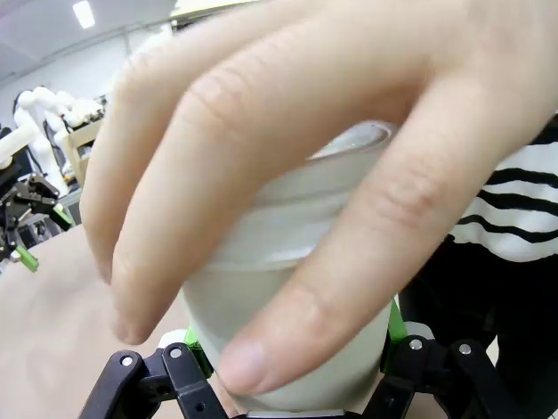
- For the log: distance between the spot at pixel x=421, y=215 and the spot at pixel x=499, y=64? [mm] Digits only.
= 51
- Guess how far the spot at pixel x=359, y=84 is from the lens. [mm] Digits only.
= 67
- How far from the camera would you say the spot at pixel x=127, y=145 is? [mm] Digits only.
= 78
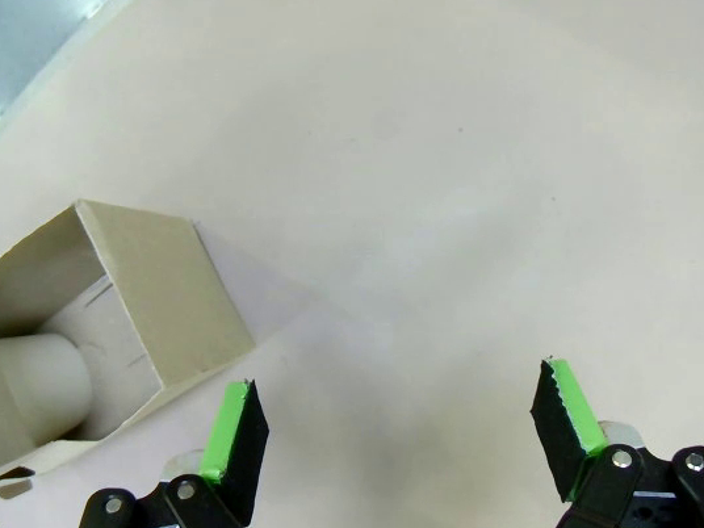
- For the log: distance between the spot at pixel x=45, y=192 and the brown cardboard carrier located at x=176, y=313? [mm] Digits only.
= 182
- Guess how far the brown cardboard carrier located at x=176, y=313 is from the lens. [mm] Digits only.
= 194
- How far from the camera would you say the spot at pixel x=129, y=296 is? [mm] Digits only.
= 169
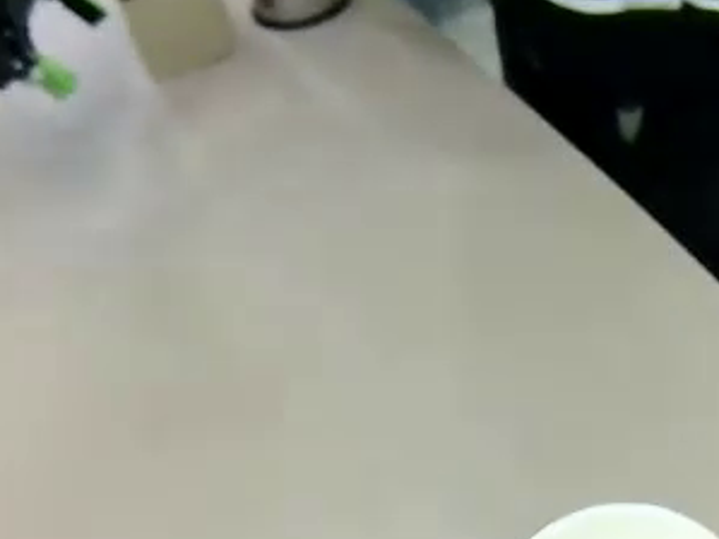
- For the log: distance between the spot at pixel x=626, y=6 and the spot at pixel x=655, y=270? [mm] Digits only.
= 198
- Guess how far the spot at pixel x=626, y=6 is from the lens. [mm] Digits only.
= 595
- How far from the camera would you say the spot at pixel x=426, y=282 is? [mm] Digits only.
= 573
